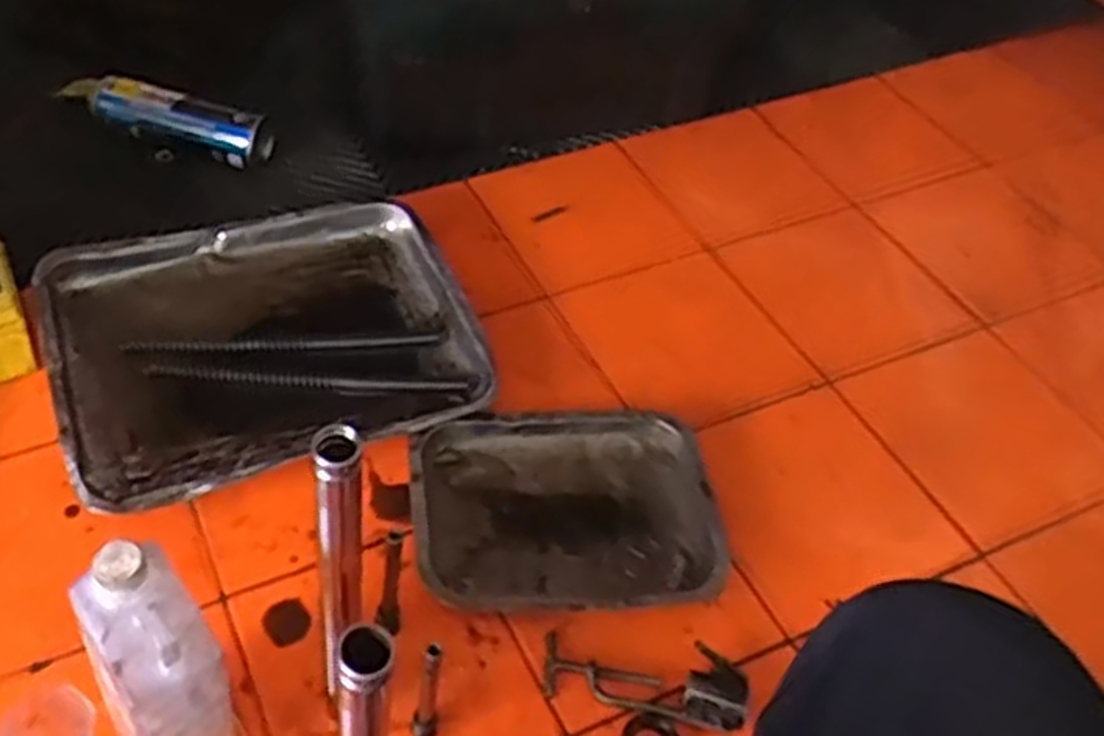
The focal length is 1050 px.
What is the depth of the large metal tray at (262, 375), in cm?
98.1
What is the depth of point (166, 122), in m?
1.169
